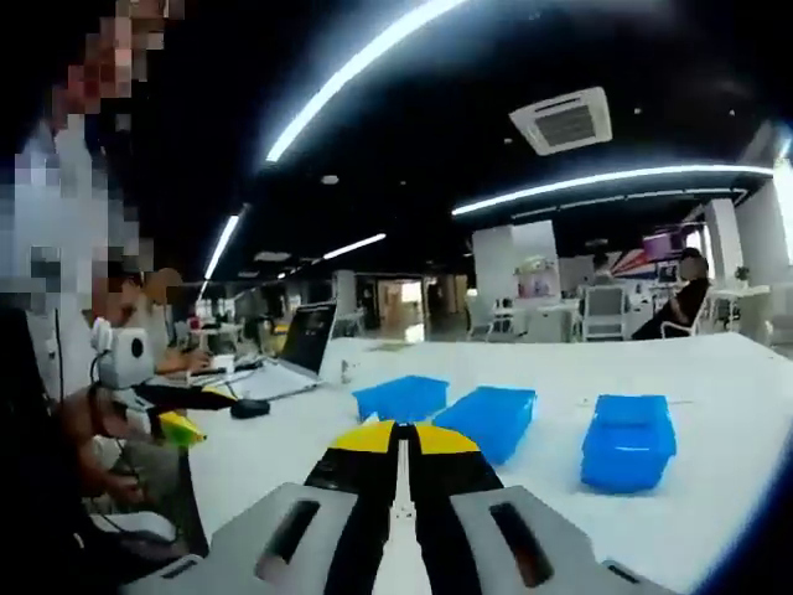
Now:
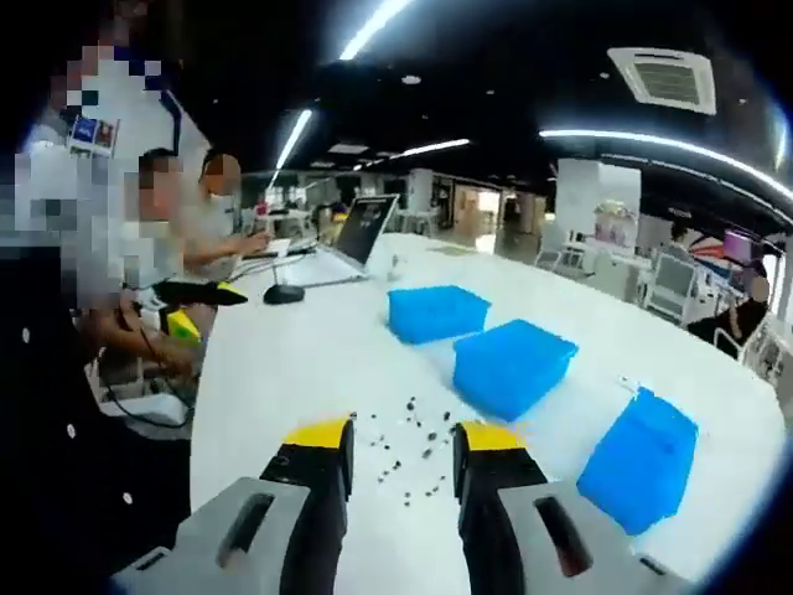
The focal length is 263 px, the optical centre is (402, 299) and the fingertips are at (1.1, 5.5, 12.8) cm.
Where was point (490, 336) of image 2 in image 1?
[457, 408]
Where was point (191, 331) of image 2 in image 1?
[190, 429]
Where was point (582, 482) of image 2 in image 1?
[585, 479]
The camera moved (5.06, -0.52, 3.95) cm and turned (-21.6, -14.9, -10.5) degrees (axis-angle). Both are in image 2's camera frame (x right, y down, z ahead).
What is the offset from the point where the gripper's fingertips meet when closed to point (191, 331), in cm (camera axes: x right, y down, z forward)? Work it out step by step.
In image 1: (190, 429)
Lens distortion: too large to triangulate
Estimated depth ≈ 19.2 cm
Right of the camera ≈ -20.4 cm
Down from the camera ≈ 3.1 cm
Offset = (right, down, depth) - fingertips = (-20.4, 3.1, 19.2) - (1.1, 5.5, 12.8) = (-21.5, -2.4, 6.4) cm
Between the fingers? no
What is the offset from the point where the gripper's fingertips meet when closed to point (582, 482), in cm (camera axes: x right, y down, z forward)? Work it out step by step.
In image 1: (585, 479)
Lens distortion: too large to triangulate
Estimated depth ≈ 15.8 cm
Right of the camera ≈ 17.3 cm
Down from the camera ≈ 17.5 cm
Offset = (right, down, depth) - fingertips = (17.3, 17.5, 15.8) - (1.1, 5.5, 12.8) = (16.2, 12.0, 3.0) cm
Between the fingers? no
